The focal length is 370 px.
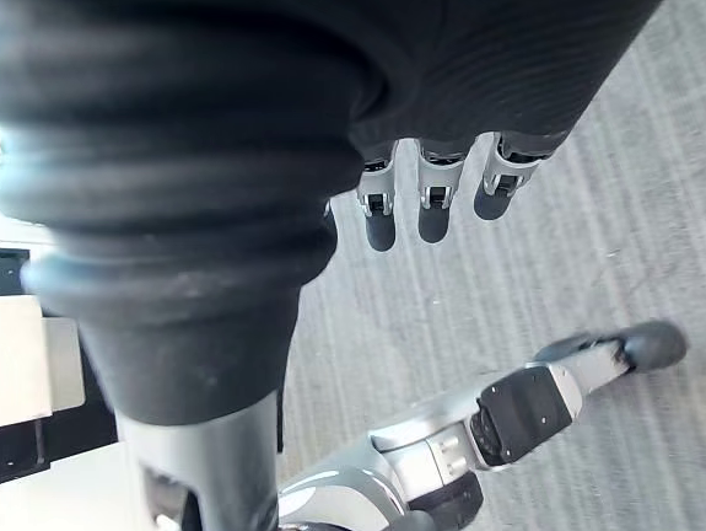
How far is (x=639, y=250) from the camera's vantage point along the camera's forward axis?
1.680 ft

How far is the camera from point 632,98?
20.24 inches

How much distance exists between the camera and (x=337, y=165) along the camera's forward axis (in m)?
0.066

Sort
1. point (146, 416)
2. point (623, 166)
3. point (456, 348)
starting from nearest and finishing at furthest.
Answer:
point (146, 416)
point (623, 166)
point (456, 348)

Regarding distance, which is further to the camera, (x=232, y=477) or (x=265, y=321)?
(x=232, y=477)

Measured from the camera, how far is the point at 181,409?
82 millimetres

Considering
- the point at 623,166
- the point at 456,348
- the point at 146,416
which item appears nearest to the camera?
the point at 146,416

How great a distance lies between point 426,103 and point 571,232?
55.9 cm

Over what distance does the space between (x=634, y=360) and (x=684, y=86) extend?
1.168ft

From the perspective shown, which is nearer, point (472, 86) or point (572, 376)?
point (472, 86)

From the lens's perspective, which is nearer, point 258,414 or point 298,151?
point 298,151

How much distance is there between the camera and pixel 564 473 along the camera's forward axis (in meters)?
0.561

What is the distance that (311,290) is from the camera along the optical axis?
2.789ft

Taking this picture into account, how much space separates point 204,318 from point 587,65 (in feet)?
0.329

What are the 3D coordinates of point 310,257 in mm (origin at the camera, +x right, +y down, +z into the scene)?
(-8, -1, 71)

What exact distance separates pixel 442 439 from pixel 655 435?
408 millimetres

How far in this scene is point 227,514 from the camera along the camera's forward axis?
101mm

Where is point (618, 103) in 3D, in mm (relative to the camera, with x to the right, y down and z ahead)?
(364, -221, 524)

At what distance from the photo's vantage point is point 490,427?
0.302m

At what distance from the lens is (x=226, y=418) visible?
3.48 inches

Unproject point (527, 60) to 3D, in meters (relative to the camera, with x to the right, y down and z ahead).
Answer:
(0.039, -0.045, 0.085)

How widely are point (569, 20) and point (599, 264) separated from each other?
1.846ft
